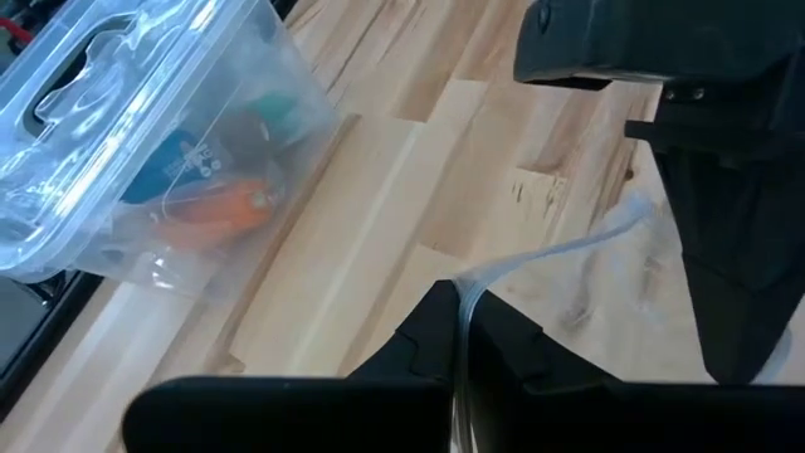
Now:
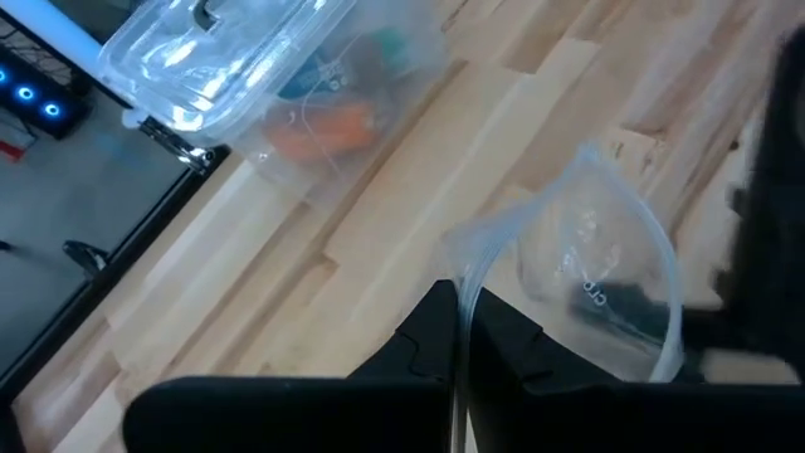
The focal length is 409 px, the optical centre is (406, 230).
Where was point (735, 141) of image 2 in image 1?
[629, 169]
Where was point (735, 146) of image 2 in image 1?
[630, 174]
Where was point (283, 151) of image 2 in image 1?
[155, 257]
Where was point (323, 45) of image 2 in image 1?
[184, 130]
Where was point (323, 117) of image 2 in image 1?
[199, 208]
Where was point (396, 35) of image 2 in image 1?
[274, 103]
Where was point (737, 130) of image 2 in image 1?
[629, 155]
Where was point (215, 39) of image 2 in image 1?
[50, 145]
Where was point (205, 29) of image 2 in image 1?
[36, 137]
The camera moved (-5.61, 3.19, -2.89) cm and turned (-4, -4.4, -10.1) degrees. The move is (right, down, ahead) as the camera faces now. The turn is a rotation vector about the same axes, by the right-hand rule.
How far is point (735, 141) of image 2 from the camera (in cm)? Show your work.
In image 1: (629, 169)
Lens distortion: small
Without the rotation = (629, 169) rotated by (4, 4.4, 10.1) degrees = (684, 181)
Parallax in x = 684 − 735 = -51 px
Pixels from centre = 684 − 406 = 278 px
Depth = (focal length × move right − pixels from centre × move ahead) ÷ parallax = (409 × (-5.61) − 278 × (-2.89)) ÷ (-51) = (-2294.49 − (-803.42)) ÷ (-51) = -1491.07 ÷ (-51) = 29.2 cm
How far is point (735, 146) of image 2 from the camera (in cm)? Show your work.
In image 1: (630, 174)
Lens distortion: small
Without the rotation = (630, 174) rotated by (4, 4.4, 10.1) degrees = (684, 187)
Parallax in x = 684 − 735 = -51 px
Pixels from centre = 684 − 406 = 278 px
Depth = (focal length × move right − pixels from centre × move ahead) ÷ parallax = (409 × (-5.61) − 278 × (-2.89)) ÷ (-51) = (-2294.49 − (-803.42)) ÷ (-51) = -1491.07 ÷ (-51) = 29.2 cm
